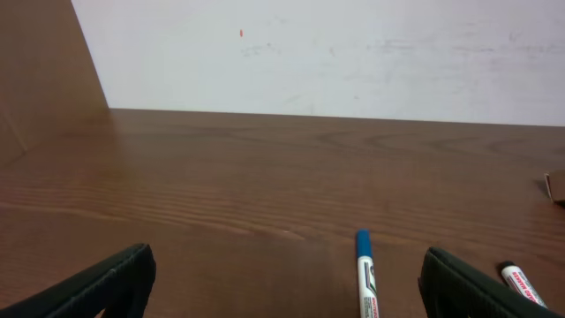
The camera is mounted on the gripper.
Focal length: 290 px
<question>What distance is the blue-capped marker from the robot's fingertips?
a) 30 cm
b) 49 cm
c) 79 cm
d) 19 cm</question>
<answer>d)</answer>
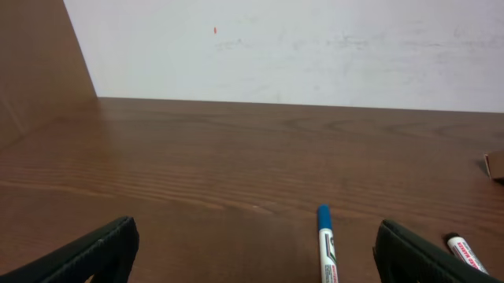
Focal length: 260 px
<question>What distance is the blue-capped marker from the robot's fingertips?
a) 36 cm
b) 19 cm</question>
<answer>b)</answer>
